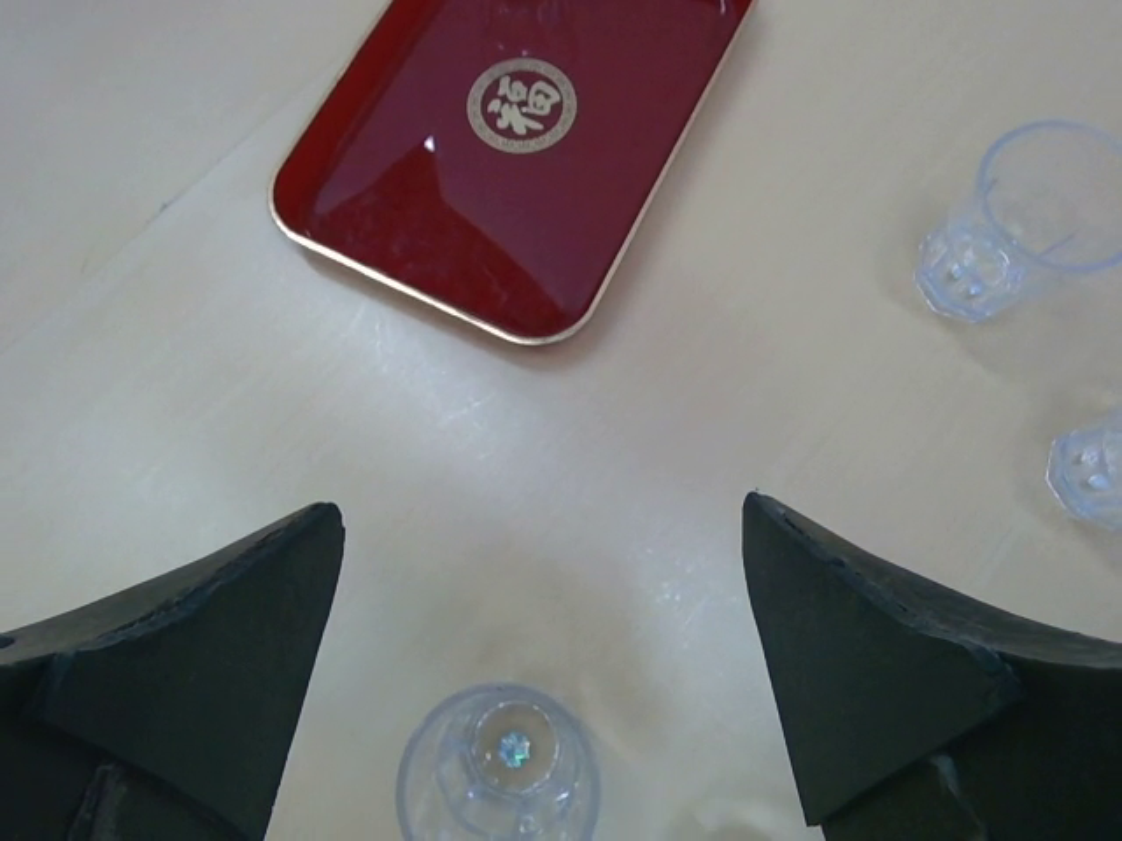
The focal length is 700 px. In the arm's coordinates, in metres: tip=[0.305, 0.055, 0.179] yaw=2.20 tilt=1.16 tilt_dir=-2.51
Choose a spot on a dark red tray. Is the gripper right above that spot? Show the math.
Dark red tray: pixel (477, 167)
Going straight down, the gripper lands at: (552, 572)
Error right in the image ≈ -0.036 m
Error up in the image ≈ 0.194 m
Image right, in the arm's axes = (cos(yaw), sin(yaw)) = (cos(2.20), sin(2.20)) = (-0.589, 0.808)
Image up, in the arm's axes = (-sin(yaw), cos(yaw)) = (-0.808, -0.589)
Move = error right × image right + error up × image up = -0.036 × (-0.589, 0.808) + 0.194 × (-0.808, -0.589) = (-0.136, -0.143) m
New position = tip + move = (0.305, 0.055) + (-0.136, -0.143) = (0.169, -0.088) m
Length of the move = √((-0.136)² + (-0.143)²) = 0.197 m
Lined up (within 0.02 m)? 0.197 ≥ 0.02, so no
